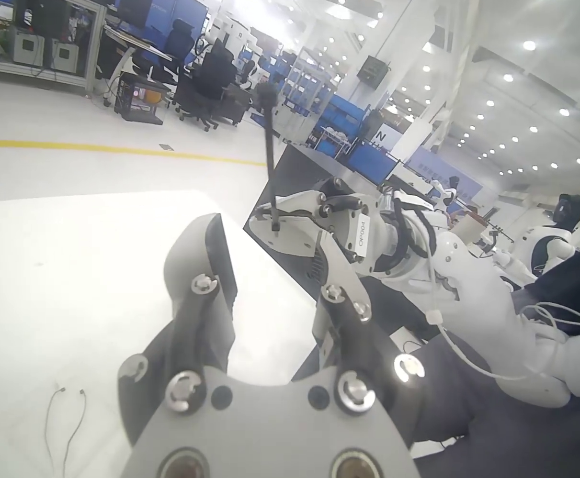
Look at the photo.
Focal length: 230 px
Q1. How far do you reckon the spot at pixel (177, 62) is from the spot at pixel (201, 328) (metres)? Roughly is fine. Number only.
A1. 4.5

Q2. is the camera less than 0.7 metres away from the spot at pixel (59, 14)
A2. no

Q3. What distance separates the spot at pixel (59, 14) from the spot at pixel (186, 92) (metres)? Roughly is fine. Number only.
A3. 1.7

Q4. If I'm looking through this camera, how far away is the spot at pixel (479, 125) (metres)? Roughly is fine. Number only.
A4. 6.1

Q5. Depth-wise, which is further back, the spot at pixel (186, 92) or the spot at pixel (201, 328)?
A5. spot at pixel (186, 92)

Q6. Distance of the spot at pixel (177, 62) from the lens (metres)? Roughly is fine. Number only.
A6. 3.2

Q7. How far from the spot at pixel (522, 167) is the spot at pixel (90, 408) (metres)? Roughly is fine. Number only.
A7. 8.8

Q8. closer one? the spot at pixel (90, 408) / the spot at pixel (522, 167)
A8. spot at pixel (90, 408)

